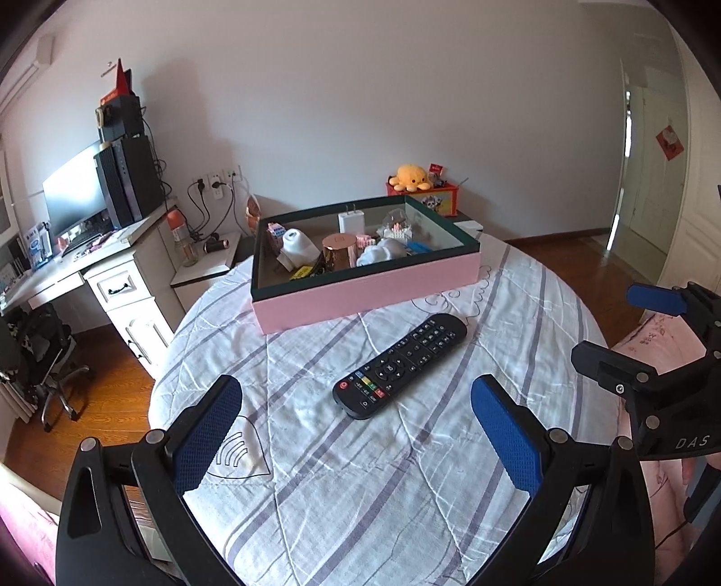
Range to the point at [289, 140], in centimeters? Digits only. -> 116.6
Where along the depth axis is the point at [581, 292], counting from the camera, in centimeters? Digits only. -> 140.4
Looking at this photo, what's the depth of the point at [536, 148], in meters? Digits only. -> 1.431
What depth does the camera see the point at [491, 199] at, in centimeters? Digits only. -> 160.1
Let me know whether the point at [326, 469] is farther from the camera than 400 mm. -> No.
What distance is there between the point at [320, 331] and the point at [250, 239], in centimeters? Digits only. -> 118.3
